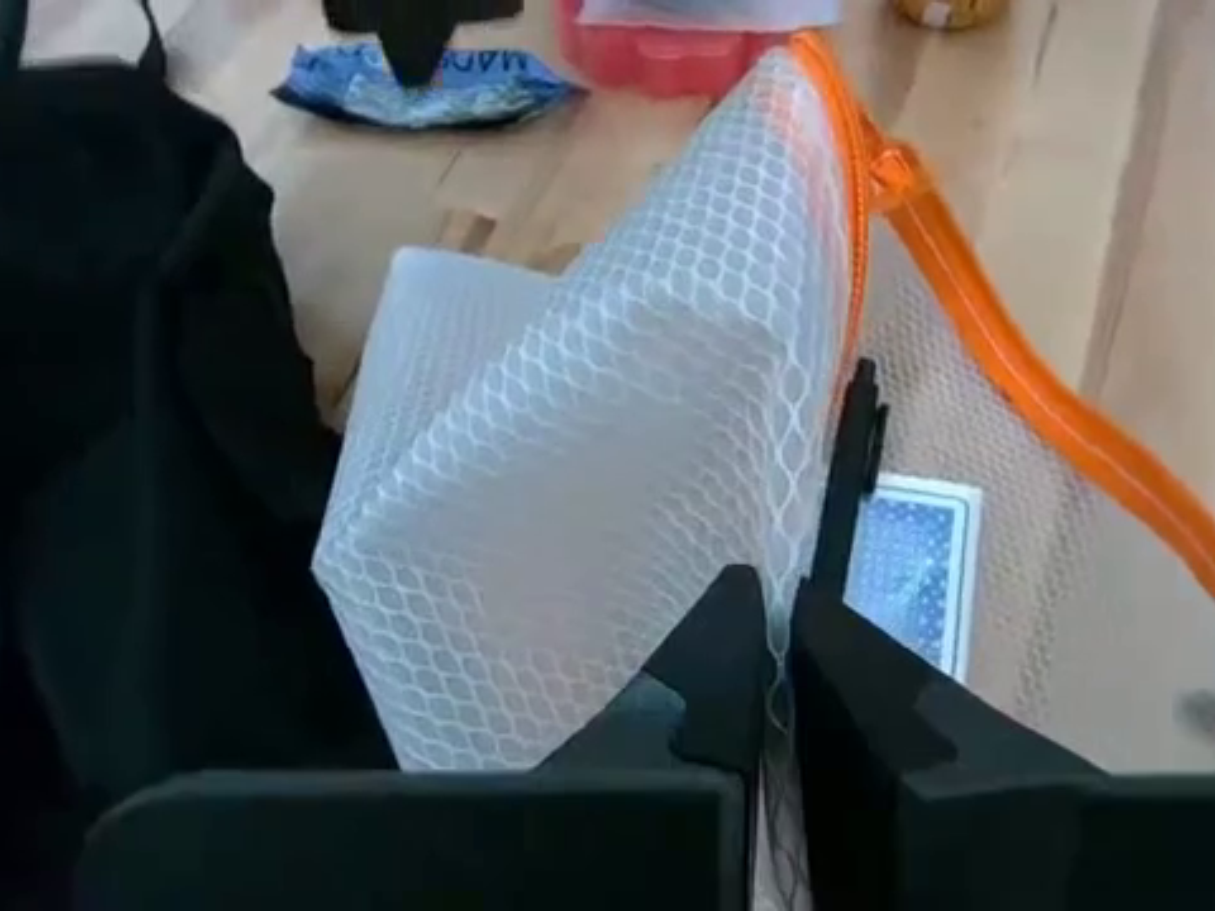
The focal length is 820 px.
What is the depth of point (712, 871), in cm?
3.6
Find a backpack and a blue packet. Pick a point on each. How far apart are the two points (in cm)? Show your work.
Backpack: pixel (87, 337), depth ~ 25.5 cm
Blue packet: pixel (492, 89), depth ~ 34.3 cm
Offset in the image plane ~ 15.8 cm
Depth offset = 34.3 - 25.5 = 8.8 cm
Total distance = sqrt(offset in the image plane**2 + depth offset**2) = sqrt(15.8**2 + 8.8**2) = 18.1 cm
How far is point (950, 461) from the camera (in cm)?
26.0
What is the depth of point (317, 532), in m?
0.217
